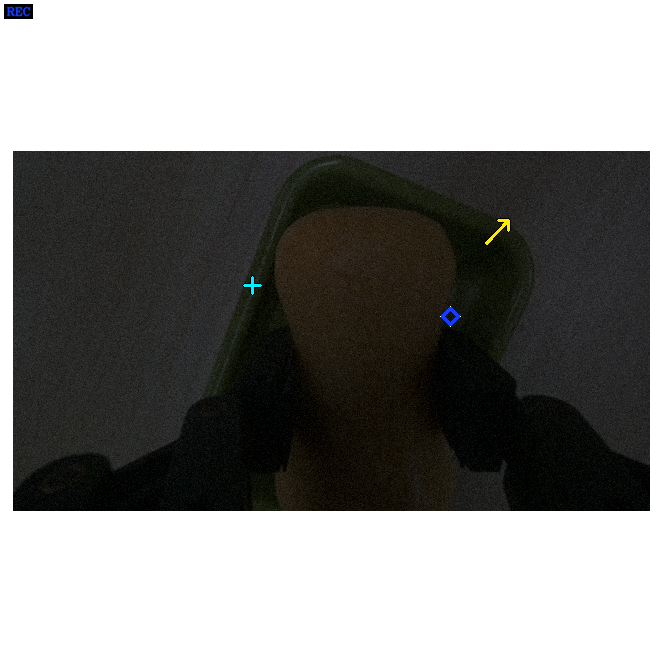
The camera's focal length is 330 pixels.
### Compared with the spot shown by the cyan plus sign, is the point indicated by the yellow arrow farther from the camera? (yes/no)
yes

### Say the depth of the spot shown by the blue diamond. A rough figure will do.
14 cm

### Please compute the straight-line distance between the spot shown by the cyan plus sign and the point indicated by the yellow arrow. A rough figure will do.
11 cm

